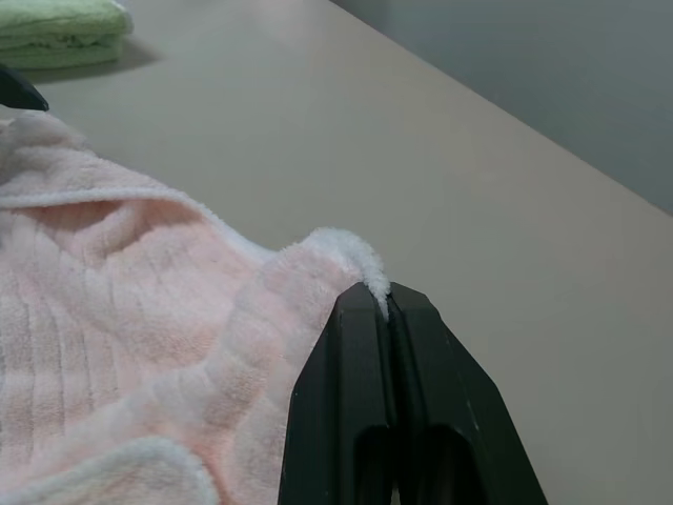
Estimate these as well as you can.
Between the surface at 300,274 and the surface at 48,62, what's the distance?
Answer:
0.430m
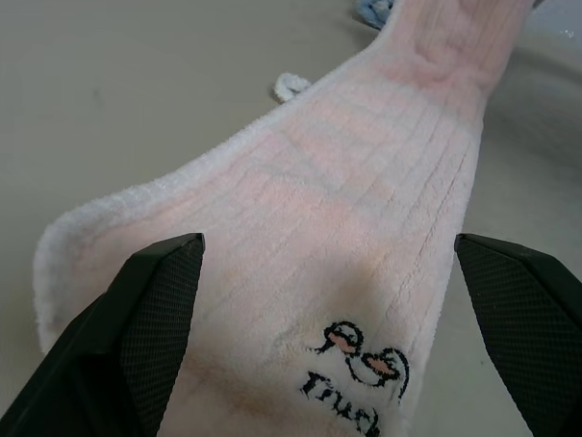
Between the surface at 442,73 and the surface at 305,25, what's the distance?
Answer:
0.130m
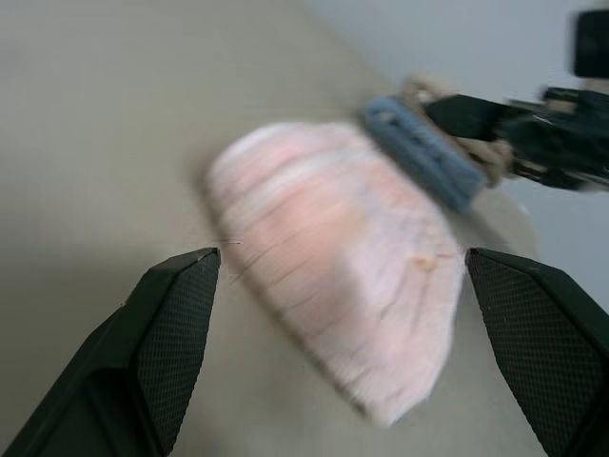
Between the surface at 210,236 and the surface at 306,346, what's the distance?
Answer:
0.057m
